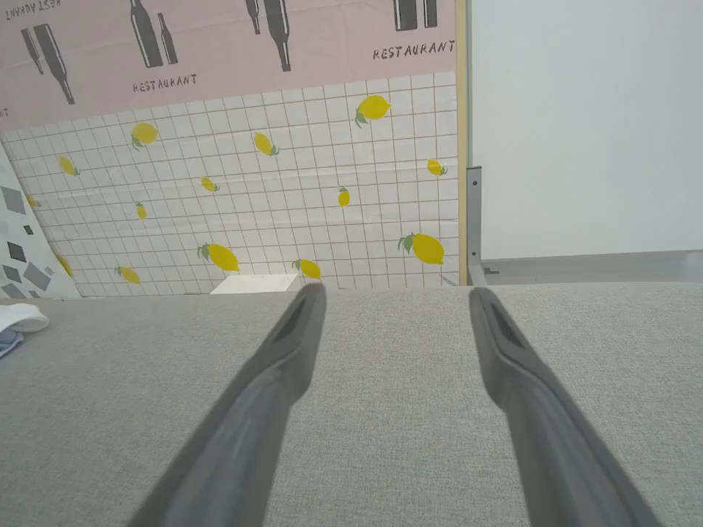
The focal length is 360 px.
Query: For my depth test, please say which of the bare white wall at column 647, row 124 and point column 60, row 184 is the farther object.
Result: Probably point column 60, row 184.
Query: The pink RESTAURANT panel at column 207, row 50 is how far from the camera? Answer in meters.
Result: About 0.834m.
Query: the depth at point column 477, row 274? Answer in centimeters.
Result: Point column 477, row 274 sits about 102.1cm away.
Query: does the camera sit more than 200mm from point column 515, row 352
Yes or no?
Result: no
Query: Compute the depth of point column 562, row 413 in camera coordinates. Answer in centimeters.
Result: I'd estimate 6.5cm.
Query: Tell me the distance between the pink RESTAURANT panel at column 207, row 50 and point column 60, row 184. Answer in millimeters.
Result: The distance is about 613mm.
